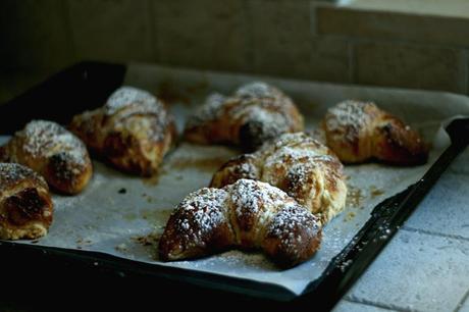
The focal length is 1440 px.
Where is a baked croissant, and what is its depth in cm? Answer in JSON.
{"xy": [241, 224], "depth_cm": 113.3}
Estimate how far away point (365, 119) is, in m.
1.285
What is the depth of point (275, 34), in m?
1.446
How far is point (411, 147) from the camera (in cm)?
126.0
